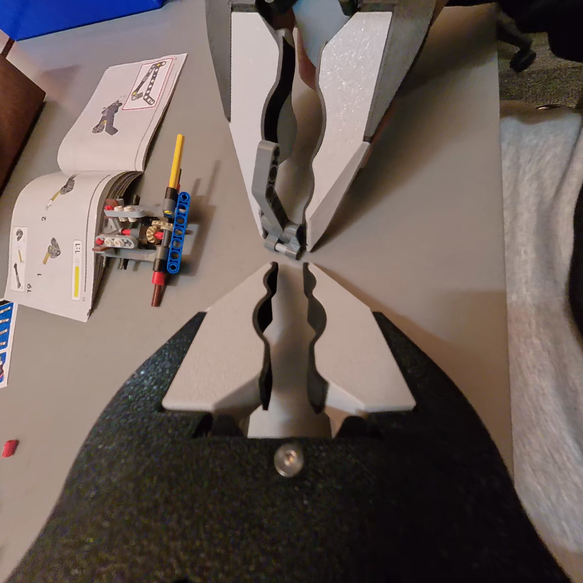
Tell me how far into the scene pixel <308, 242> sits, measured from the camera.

0.148m

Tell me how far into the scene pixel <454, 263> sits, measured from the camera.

0.134m

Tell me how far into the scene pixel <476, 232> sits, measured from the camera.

0.135m

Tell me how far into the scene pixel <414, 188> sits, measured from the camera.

0.151m

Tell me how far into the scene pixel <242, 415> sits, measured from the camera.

0.071m

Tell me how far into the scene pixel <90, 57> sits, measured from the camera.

0.287m

